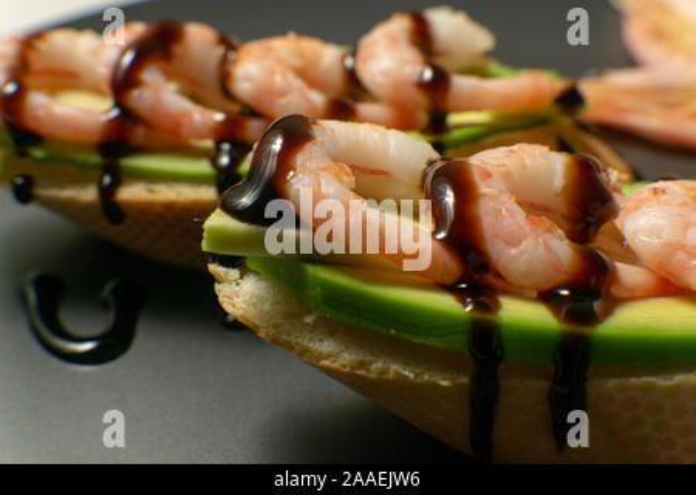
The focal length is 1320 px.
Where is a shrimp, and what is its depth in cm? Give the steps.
Pixel: (545, 218)
Endpoints: (455, 160), (675, 293)
Apparent span = sqrt((675 - 455)^2 + (293 - 160)^2) = 257 px
Real span ≈ 4.5 cm
Depth = focal length * real span / apparent span = 1320 * 4.5 / 257 = 23.1 cm
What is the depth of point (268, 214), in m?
0.227
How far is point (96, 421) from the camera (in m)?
0.269
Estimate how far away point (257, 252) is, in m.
0.229
